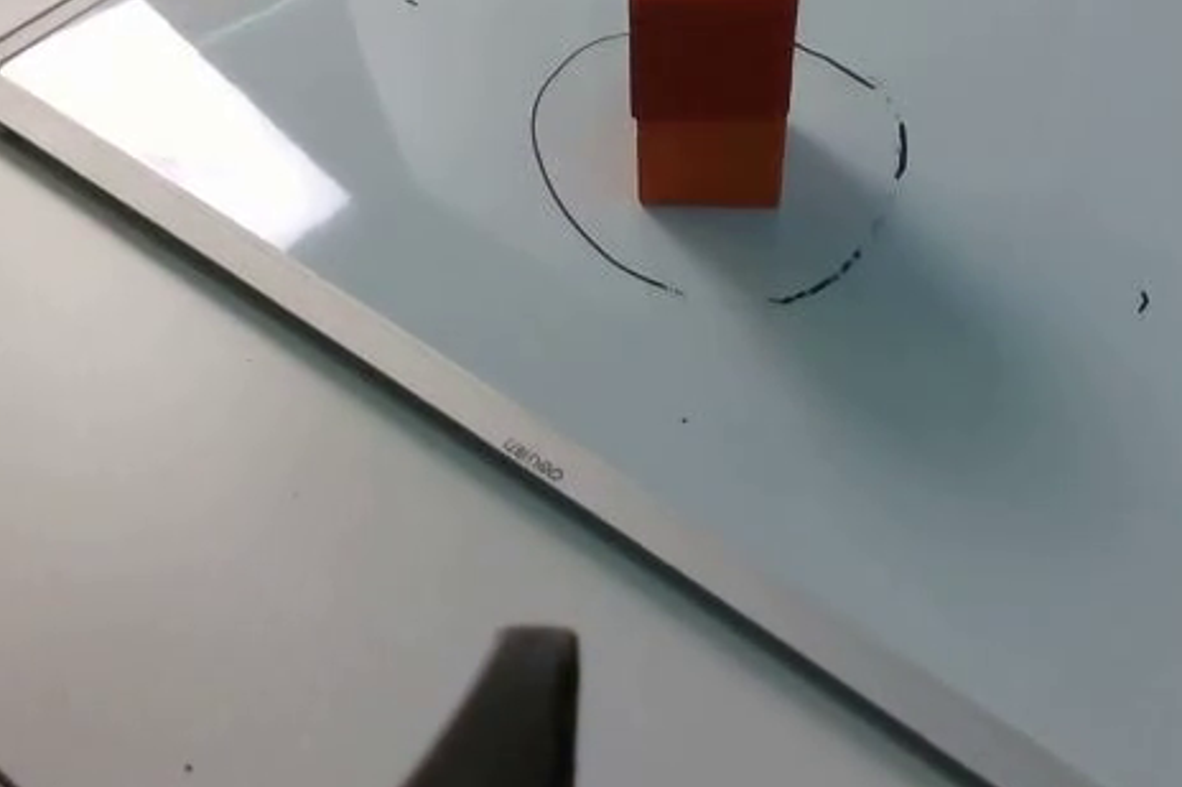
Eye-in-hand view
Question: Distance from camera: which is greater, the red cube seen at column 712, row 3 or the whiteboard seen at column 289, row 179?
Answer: the whiteboard

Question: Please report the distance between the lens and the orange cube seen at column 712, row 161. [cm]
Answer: 51.0 cm

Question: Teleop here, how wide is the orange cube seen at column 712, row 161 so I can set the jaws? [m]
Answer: 0.047 m

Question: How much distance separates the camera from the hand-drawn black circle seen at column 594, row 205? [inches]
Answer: 21.0 in

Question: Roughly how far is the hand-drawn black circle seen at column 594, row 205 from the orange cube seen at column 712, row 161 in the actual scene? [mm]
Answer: 47 mm

